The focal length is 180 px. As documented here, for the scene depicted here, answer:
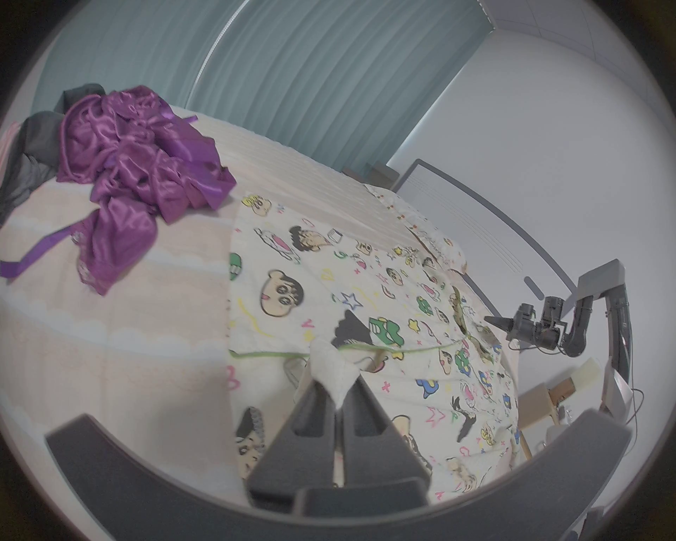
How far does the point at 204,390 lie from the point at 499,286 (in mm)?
1226

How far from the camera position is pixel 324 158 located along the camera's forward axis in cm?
133.8

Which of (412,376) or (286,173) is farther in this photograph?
(286,173)

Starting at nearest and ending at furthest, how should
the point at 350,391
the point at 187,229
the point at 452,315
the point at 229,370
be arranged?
the point at 350,391
the point at 229,370
the point at 187,229
the point at 452,315

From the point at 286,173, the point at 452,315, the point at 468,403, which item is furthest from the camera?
the point at 286,173

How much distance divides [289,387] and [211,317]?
72mm

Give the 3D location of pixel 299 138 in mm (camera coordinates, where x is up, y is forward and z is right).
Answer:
(957, 1129, -272)

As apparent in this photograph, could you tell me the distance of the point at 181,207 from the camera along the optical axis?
144mm

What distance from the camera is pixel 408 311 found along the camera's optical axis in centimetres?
26.9

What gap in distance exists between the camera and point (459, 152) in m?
1.051

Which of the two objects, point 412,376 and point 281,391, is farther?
point 412,376

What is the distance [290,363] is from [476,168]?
4.959 feet

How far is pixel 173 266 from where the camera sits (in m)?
0.118

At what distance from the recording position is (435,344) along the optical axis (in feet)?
0.796

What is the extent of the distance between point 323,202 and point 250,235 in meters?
0.278

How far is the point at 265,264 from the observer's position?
6.82 inches

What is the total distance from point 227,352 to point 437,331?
0.999ft

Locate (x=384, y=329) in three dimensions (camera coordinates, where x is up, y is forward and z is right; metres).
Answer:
(-0.069, 0.206, 0.056)

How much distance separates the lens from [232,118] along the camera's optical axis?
2.747 feet

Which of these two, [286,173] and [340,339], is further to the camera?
[286,173]

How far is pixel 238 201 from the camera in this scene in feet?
0.781

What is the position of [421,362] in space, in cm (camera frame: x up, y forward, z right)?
(-11.2, 19.5, 10.3)

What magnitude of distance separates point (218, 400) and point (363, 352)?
125 millimetres
